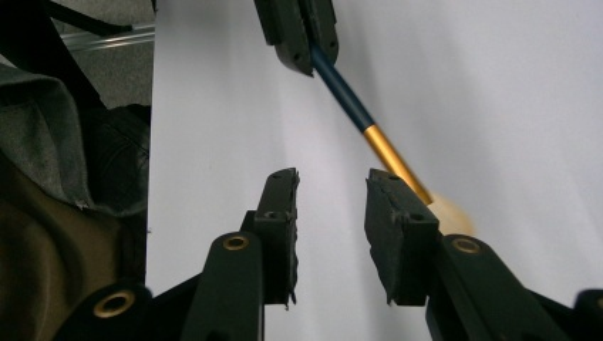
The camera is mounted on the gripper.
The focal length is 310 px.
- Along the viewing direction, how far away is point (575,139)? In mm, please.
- ~207 millimeters
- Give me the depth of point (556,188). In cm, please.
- ~19.7 centimeters
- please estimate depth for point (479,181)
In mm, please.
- ~202 millimeters
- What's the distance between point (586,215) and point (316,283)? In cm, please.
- ~17.2 centimeters
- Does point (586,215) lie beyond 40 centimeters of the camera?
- No
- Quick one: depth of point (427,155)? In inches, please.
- ~8.3 inches
